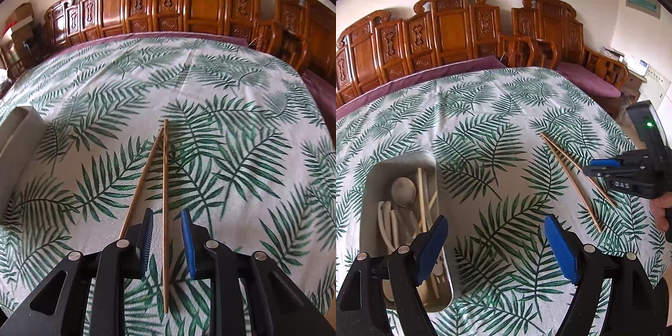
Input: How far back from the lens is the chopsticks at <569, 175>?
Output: 25.9 centimetres
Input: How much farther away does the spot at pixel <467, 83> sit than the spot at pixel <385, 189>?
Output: 24.6 centimetres
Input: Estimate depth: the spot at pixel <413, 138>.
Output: 29.8 centimetres
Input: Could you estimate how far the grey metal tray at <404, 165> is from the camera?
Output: 21.4 centimetres
